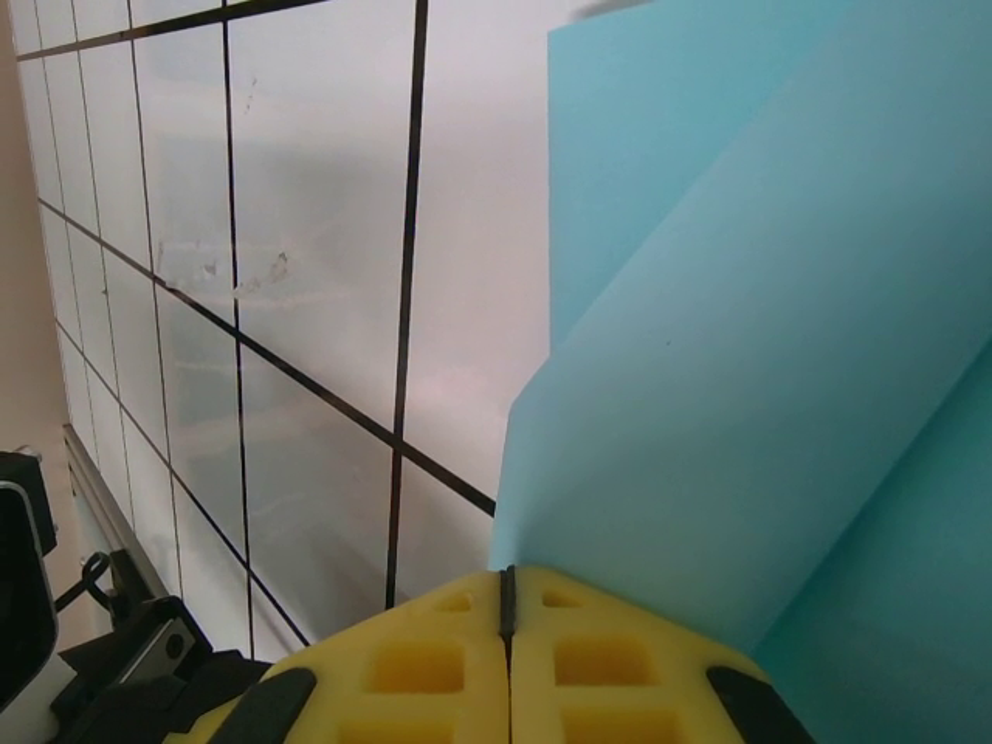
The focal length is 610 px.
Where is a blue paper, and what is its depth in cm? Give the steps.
Location: (724, 409)
Edges: (662, 222), (924, 422)
Size in pixels = sqrt((924 - 662)^2 + (422 - 222)^2) = 330 px
Actual size ≈ 3.7 cm
Depth = focal length * actual size / size in pixels = 610 * 3.7 / 330 = 6.8 cm
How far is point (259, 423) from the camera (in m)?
0.21
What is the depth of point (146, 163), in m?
0.26
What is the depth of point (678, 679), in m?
0.06
